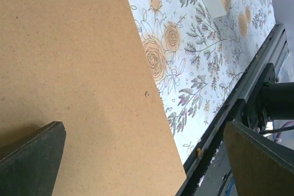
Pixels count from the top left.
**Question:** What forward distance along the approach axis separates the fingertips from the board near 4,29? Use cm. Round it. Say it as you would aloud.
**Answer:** three centimetres

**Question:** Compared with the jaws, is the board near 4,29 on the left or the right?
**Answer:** left

